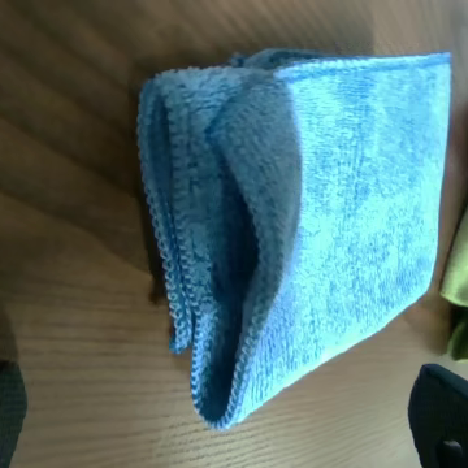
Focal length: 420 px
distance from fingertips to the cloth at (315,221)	69 mm.
